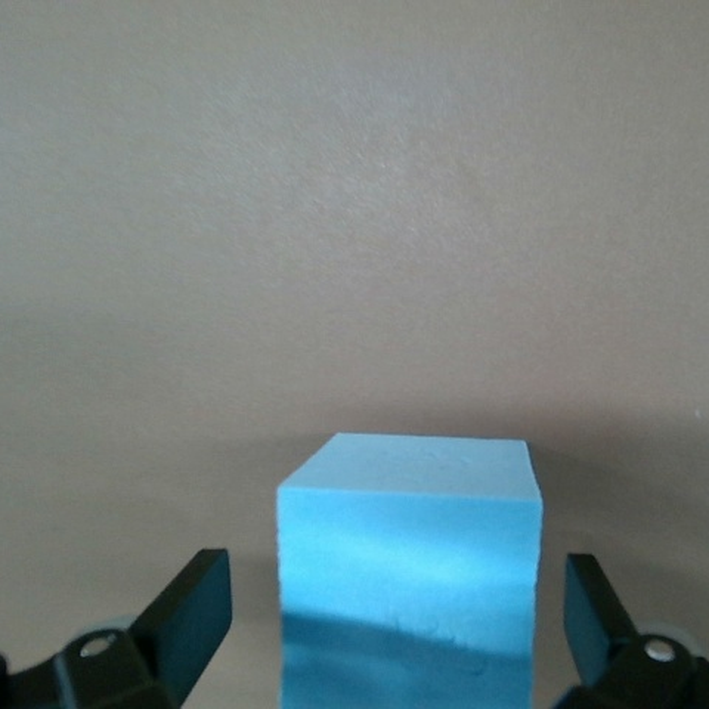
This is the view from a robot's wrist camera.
Q: how far are the fingertips from the light sky-blue matte cube near (408,569)? Measure in cm. Format: JSON
Answer:
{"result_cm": 3.8}
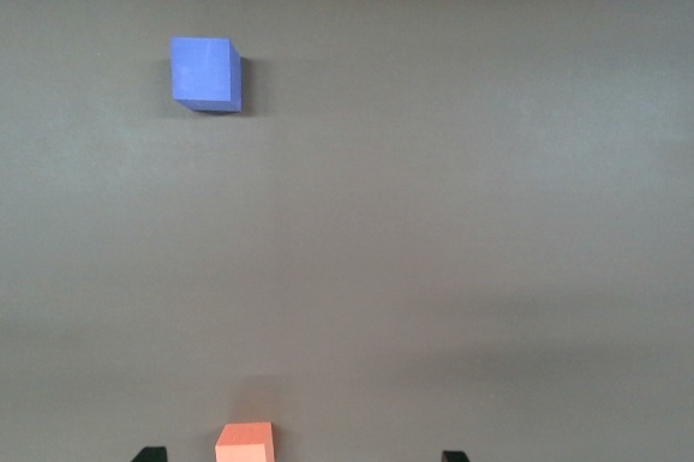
Q: how far are the fingertips from the purple block near (203,72)? Measure in cm. Format: JSON
Answer:
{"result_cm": 44.0}
